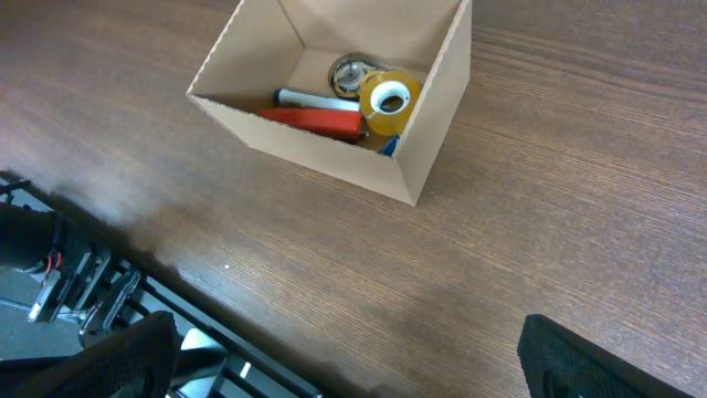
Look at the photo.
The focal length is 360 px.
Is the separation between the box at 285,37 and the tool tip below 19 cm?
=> no
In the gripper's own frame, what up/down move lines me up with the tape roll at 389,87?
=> 2.7 cm up
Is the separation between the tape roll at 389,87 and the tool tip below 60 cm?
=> yes
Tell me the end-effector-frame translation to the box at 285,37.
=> 6.9 cm left; 6.9 cm up; 33.0 cm forward
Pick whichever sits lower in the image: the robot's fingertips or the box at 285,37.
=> the robot's fingertips
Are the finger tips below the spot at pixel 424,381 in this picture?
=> no
